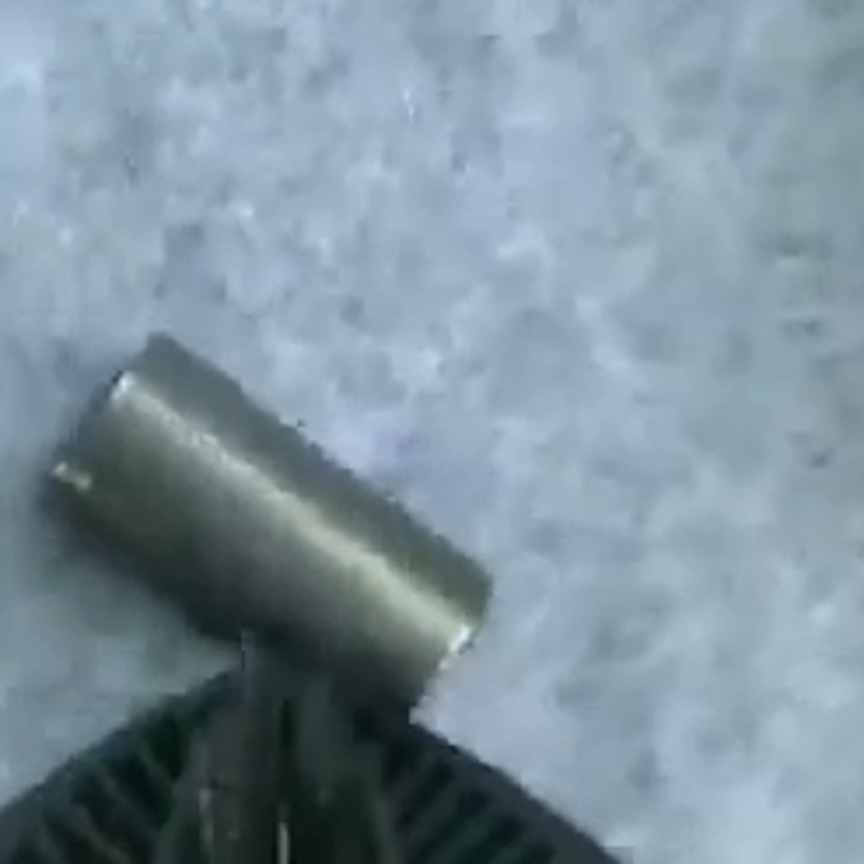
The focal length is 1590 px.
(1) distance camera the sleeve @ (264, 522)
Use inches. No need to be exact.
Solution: 5 in
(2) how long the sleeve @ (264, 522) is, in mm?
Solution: 34 mm
